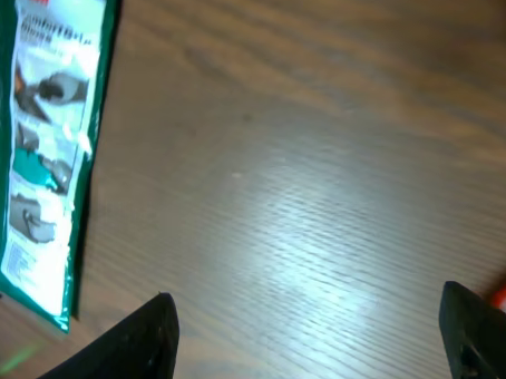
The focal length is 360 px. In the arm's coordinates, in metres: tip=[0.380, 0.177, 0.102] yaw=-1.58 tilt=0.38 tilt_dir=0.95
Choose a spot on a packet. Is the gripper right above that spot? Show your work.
Packet: pixel (31, 32)
Where the gripper would land: (363, 210)
Error right in the picture ≈ -0.206 m
Error up in the picture ≈ 0.100 m
Picture right, in the arm's axes = (cos(yaw), sin(yaw)) = (cos(-1.58), sin(-1.58)) = (-0.009, -1.000)
Picture up, in the arm's axes = (-sin(yaw), cos(yaw)) = (1.000, -0.009)
Move = error right * picture right + error up * picture up = -0.206 * (-0.009, -1.000) + 0.100 * (1.000, -0.009) = (0.102, 0.205) m
Goal = tip + move = (0.380, 0.177) + (0.102, 0.205) = (0.482, 0.382) m
Length of the move = sqrt(0.102^2 + 0.205^2) = 0.229 m
Lined up (within 0.02 m)? 0.229 >= 0.02, so no
